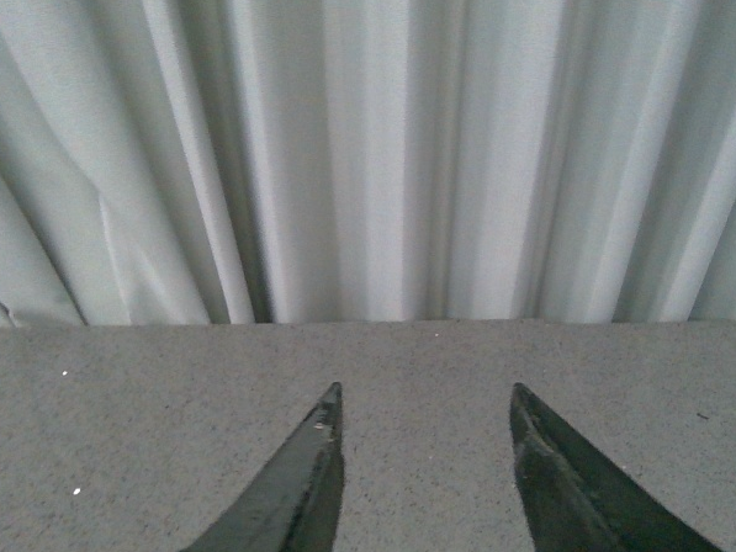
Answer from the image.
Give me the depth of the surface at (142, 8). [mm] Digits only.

443

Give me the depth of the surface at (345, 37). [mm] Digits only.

478

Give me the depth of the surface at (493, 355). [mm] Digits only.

540

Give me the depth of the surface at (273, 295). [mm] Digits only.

612

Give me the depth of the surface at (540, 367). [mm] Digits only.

521

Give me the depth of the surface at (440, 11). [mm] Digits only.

466

